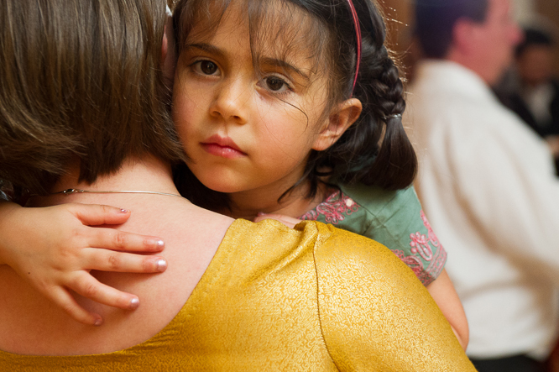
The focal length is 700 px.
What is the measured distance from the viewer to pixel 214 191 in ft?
3.63

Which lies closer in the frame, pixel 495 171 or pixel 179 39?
pixel 179 39

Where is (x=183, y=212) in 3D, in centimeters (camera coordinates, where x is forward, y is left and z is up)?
(77, 10, -3)

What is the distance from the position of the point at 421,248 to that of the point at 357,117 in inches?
8.8

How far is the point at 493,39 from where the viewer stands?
7.83ft

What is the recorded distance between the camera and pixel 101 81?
0.73 metres

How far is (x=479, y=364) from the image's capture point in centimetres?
210

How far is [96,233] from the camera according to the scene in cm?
74

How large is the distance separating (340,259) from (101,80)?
0.31m

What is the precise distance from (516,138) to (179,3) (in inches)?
53.8

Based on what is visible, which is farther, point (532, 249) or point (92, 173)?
point (532, 249)

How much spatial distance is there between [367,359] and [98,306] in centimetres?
28

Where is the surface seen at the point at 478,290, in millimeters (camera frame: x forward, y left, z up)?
(2103, -601, -314)

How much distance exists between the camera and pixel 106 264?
2.37 feet

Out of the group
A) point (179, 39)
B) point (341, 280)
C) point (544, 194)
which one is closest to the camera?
point (341, 280)

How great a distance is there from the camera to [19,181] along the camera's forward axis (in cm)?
80

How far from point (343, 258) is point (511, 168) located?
1476mm

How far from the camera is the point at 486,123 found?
6.88 ft

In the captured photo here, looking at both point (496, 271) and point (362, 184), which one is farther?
point (496, 271)

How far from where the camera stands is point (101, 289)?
2.34ft

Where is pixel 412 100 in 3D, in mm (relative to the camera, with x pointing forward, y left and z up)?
(2253, -431, 277)

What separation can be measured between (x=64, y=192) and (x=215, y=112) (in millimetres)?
218

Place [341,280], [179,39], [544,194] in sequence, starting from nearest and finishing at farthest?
[341,280], [179,39], [544,194]
